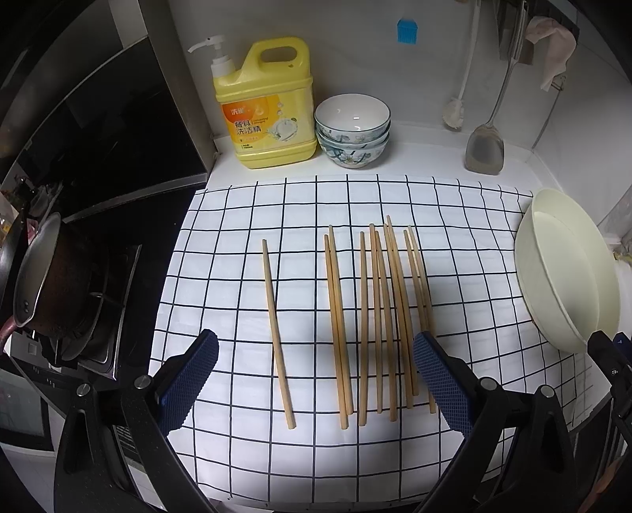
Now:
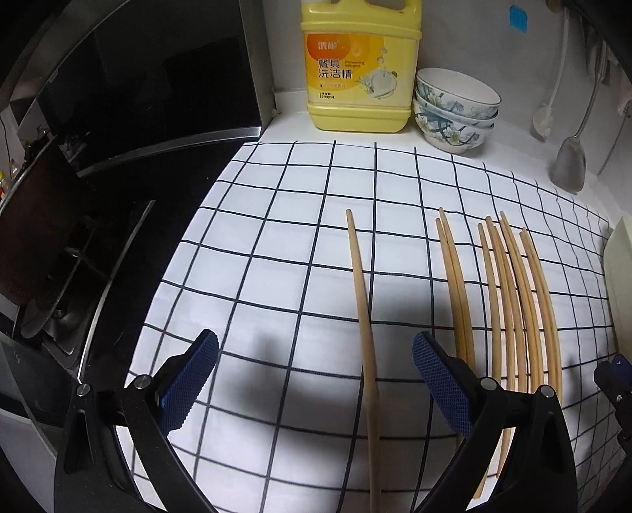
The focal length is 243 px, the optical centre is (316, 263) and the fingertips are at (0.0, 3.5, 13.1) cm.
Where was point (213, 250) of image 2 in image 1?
[186, 278]
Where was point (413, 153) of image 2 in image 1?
[314, 181]
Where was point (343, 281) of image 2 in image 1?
[260, 288]
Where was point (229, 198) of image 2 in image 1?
[190, 242]
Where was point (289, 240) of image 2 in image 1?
[229, 265]
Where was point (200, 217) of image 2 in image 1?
[175, 258]
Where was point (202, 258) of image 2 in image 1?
[181, 284]
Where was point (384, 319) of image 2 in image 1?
[284, 308]
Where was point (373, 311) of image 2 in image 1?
[277, 304]
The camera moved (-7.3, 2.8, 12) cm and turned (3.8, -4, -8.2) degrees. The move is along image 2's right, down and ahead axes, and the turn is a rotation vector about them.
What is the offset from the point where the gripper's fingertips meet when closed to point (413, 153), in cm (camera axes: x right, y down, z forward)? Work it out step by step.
In image 1: (314, 181)
Lens distortion: too large to triangulate
Estimated depth ≈ 24.1 cm
Right of the camera ≈ 11.2 cm
Down from the camera ≈ -12.6 cm
Offset = (right, down, depth) - fingertips = (11.2, -12.6, 24.1) - (0.0, 3.5, 13.1) = (11.2, -16.1, 11.0) cm
Between the fingers? no
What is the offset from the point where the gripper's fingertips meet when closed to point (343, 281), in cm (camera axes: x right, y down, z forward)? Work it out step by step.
In image 1: (260, 288)
Lens distortion: small
Without the rotation = (260, 288) rotated by (-3.8, 4, 8.2) degrees = (273, 297)
Parallax in x = 273 - 343 = -70 px
Pixels from centre = 273 - 316 = -43 px
Depth = (focal length * move right - pixels from centre * move ahead) / parallax = (243 * (-7.3) - (-43) * 12) / (-70) = (-1773.9 - (-516)) / (-70) = -1257.9 / (-70) = 18.0 cm
Right of the camera = (x - centre x) * depth / focal length = (343 - 316) * 18.0 / 243 = 2.0 cm
Down from the camera = (y - centre y) * depth / focal length = (281 - 263) * 18.0 / 243 = 1.3 cm
Offset = (right, down, depth) - fingertips = (2.0, 1.3, 18.0) - (0.0, 3.5, 13.1) = (2.0, -2.2, 4.9) cm
Between the fingers? no
